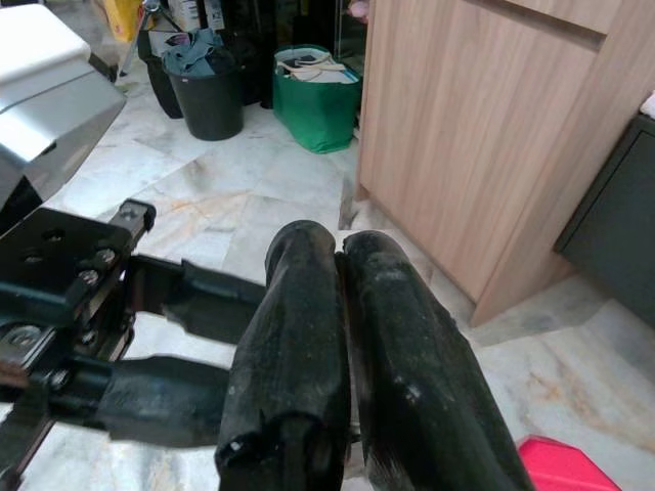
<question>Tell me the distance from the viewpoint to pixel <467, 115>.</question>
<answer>85.9 cm</answer>
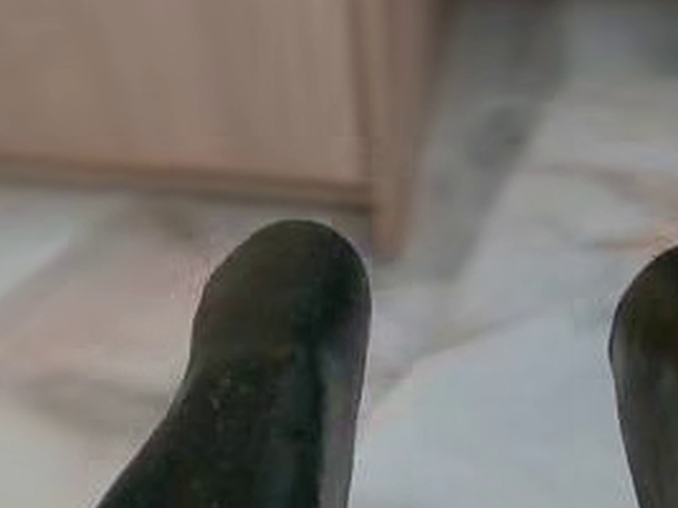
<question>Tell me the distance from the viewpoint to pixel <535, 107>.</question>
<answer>100.3 cm</answer>
